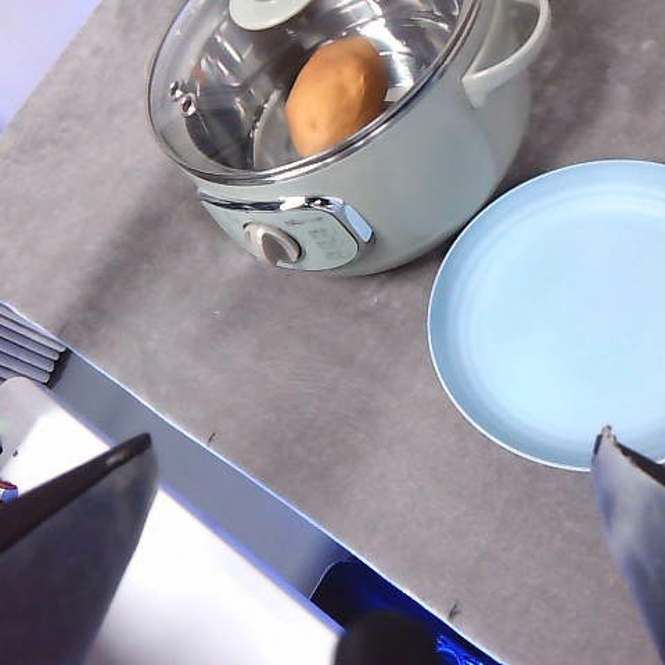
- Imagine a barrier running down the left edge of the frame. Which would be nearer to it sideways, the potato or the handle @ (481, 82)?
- The potato.
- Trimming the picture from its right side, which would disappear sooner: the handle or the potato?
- The handle.
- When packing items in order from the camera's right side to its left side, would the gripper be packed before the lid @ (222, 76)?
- Yes.
